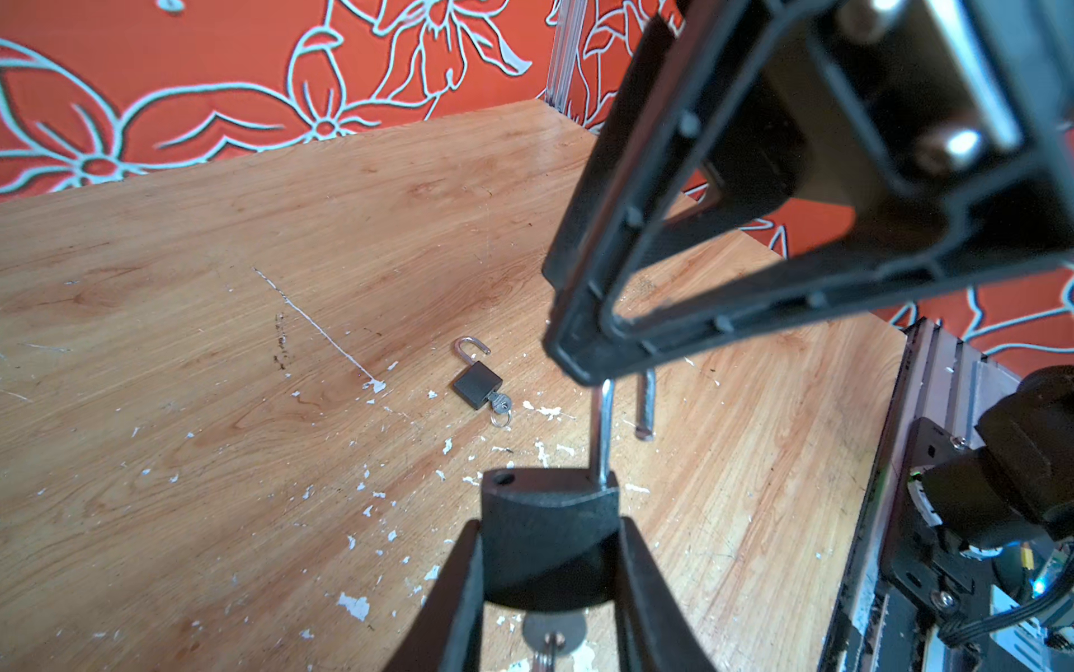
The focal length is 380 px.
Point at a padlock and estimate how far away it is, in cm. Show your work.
Pixel: (475, 386)
Edges: (457, 392), (498, 375)
Apparent span = √((498 − 457)² + (392 − 375)²) = 44 px
True span ≈ 3.6 cm
Distance from the camera = focal length × true span ÷ apparent span = 380 × 3.6 ÷ 44 = 31.1 cm
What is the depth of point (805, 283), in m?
0.066
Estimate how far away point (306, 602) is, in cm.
21.8
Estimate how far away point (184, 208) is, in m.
0.386
